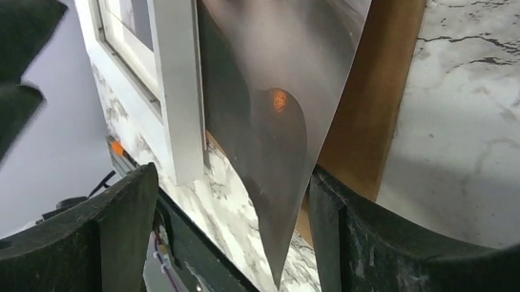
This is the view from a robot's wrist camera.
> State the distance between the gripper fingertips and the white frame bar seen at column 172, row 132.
I estimate 12.9 cm.
